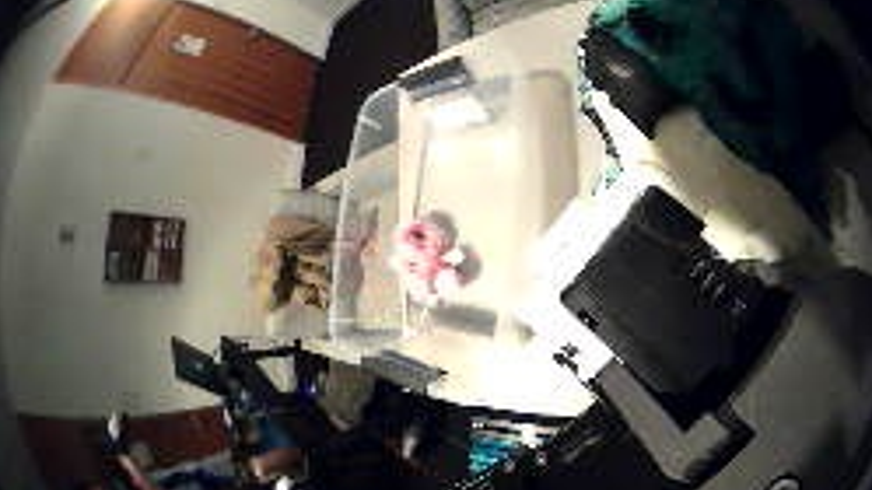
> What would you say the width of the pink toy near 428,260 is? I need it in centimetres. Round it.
Approximately 11 centimetres.
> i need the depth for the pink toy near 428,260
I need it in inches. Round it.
It's about 18 inches away.
